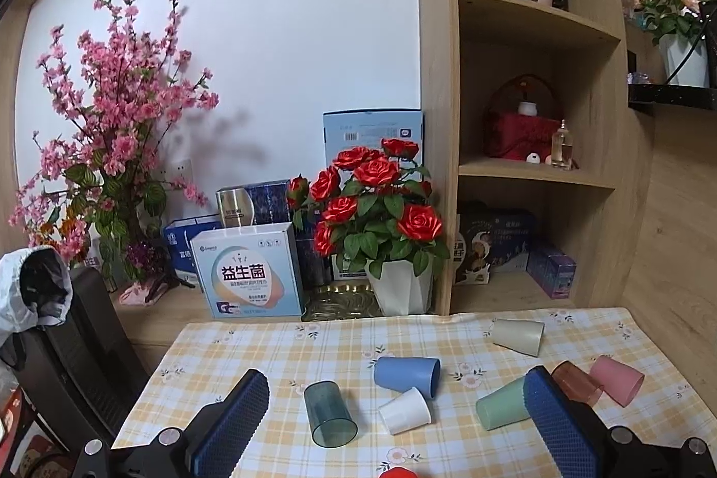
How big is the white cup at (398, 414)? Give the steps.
Actual size ≈ 6.9 cm
Opposite edges: (382, 421), (426, 403)
Size in pixels = √((426 − 382)² + (421 − 403)²) = 48 px
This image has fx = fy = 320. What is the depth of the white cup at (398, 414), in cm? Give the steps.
Distance from the camera = focal length × actual size ÷ size in pixels = 320 × 6.9 ÷ 48 = 46.0 cm
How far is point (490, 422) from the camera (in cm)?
42.9
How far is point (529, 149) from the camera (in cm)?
73.1
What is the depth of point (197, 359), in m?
0.592
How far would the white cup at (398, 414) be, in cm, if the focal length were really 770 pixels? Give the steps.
Distance from the camera = focal length × actual size ÷ size in pixels = 770 × 6.9 ÷ 48 = 110.7 cm
